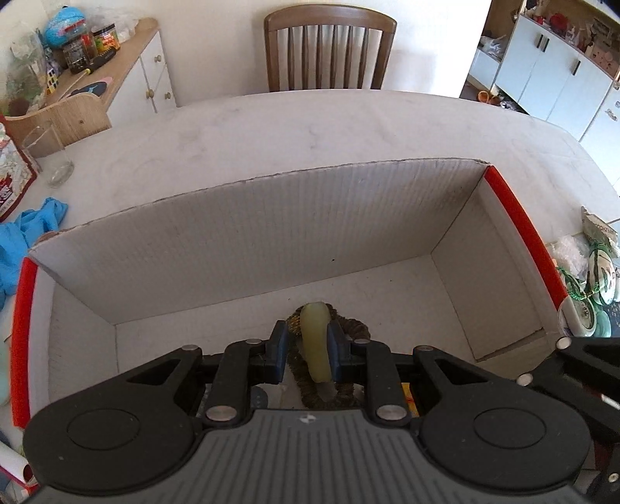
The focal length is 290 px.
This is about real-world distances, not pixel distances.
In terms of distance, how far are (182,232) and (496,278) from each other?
0.19 m

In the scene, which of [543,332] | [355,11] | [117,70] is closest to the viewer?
[543,332]

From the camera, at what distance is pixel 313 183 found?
0.437 ft

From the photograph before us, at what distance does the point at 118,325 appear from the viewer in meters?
0.19

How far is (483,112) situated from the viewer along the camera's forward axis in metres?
0.39

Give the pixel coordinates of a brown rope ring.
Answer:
(350, 323)

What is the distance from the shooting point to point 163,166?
0.915 ft

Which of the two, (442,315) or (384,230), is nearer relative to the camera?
(384,230)

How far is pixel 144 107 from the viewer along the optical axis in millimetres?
518

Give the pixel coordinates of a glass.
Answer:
(48, 154)

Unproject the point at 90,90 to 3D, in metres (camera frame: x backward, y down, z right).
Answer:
(-0.343, -0.298, -0.386)

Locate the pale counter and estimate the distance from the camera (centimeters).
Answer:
(310, 128), 31.6 centimeters

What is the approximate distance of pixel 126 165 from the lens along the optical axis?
0.28 meters

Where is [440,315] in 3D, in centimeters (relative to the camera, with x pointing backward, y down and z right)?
(-20.8, 4.5, 10.5)

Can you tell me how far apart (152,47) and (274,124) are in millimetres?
611

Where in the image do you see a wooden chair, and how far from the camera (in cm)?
(329, 46), 79.3 cm

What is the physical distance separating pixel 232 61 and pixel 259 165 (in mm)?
803

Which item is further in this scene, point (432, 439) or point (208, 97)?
point (208, 97)

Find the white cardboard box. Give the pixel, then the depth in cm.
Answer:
(271, 232), 15.5 cm

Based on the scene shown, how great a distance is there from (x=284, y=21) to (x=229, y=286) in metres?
0.85

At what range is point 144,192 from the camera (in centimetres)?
26.0

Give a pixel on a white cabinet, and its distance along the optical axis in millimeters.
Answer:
(151, 78), 558 millimeters

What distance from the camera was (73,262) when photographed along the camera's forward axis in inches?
4.76
